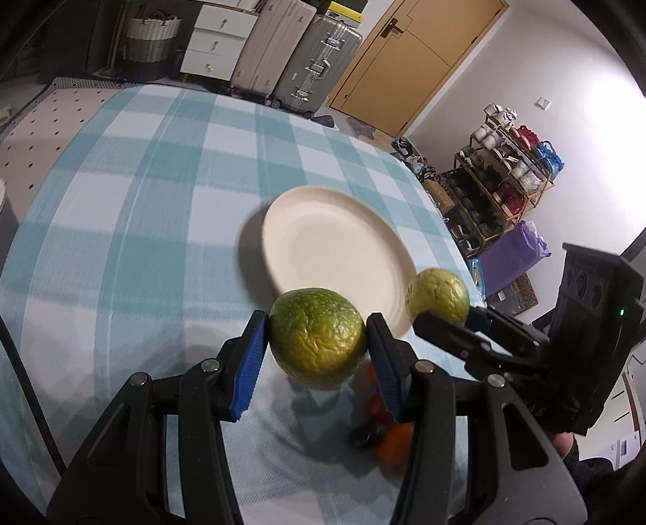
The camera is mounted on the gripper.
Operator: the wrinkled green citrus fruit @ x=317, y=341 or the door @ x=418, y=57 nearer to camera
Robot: The wrinkled green citrus fruit
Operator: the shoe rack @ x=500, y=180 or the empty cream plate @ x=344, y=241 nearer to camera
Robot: The empty cream plate
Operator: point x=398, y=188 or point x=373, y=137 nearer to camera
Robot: Point x=398, y=188
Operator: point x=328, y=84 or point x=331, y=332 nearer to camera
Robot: Point x=331, y=332
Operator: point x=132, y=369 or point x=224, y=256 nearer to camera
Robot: Point x=132, y=369
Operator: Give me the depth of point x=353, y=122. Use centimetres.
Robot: About 226.5 cm
